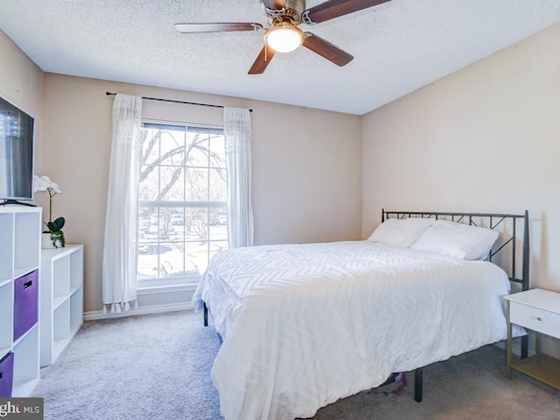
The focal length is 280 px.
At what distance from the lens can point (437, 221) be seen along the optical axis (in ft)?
9.15

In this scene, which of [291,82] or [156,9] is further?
[291,82]

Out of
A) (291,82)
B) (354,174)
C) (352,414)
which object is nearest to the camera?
(352,414)

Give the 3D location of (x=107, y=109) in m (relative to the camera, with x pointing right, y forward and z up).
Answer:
(-1.89, 3.20, 1.10)

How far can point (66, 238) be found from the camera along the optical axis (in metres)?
3.11

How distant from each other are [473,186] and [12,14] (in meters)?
4.02

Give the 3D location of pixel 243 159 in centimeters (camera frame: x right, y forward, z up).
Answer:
(-44, 354, 62)

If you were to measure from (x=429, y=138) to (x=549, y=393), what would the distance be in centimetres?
240

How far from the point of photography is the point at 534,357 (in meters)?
2.05

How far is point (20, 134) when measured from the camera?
2068 mm

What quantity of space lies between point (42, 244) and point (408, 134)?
397 cm

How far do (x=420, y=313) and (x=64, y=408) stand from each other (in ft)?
7.28

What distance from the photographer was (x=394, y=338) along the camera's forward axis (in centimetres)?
162

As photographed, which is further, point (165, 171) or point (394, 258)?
point (165, 171)

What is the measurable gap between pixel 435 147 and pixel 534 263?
1441 mm

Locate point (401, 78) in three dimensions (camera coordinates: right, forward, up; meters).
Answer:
(1.30, 3.00, 1.41)

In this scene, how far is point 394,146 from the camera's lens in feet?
12.0

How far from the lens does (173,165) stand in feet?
11.4

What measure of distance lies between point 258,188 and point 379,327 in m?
2.48

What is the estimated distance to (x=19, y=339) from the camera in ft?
5.91

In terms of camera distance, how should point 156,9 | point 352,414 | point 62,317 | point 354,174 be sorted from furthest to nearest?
point 354,174
point 62,317
point 156,9
point 352,414

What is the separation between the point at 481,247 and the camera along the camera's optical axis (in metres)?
2.22

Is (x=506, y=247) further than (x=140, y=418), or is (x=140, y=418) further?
(x=506, y=247)
